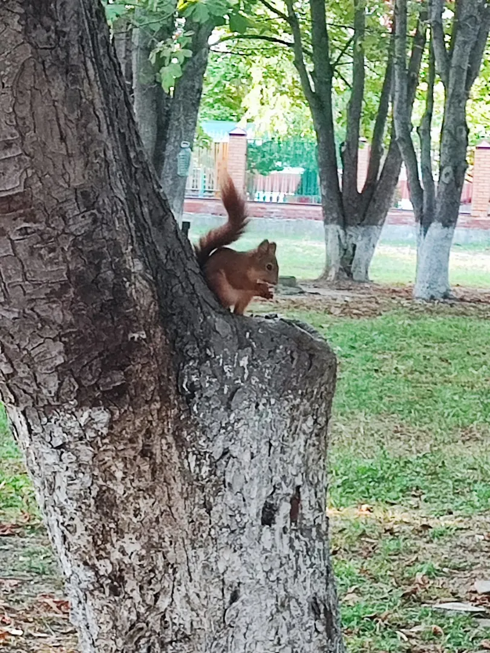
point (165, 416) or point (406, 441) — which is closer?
point (165, 416)

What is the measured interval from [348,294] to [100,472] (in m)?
10.7

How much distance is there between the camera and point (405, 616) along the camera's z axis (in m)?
3.61

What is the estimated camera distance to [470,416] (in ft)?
21.9

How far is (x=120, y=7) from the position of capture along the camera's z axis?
21.5 feet

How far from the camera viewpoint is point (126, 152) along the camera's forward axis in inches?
81.6

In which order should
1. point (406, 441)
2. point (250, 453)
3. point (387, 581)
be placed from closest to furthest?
point (250, 453) → point (387, 581) → point (406, 441)

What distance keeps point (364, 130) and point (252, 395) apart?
1630 centimetres

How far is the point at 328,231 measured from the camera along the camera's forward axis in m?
14.0

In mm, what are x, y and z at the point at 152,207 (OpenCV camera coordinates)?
(-178, -230, 2164)

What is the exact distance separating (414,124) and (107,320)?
818 inches

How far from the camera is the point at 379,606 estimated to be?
3666 millimetres

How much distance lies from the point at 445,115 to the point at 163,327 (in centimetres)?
1074

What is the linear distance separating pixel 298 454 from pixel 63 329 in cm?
63

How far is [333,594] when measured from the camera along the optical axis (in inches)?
94.9

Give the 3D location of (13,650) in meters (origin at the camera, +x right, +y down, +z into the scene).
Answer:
(-0.68, 0.95, 3.28)

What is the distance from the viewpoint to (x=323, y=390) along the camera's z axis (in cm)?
235

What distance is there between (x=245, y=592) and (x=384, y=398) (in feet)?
16.4

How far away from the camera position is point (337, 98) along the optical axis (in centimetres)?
2166

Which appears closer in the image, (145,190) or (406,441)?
(145,190)

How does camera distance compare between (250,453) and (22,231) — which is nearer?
(22,231)

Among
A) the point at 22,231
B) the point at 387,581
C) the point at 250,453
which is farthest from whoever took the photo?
the point at 387,581

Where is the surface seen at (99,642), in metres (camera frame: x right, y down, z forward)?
(-0.29, 0.62, 2.21)
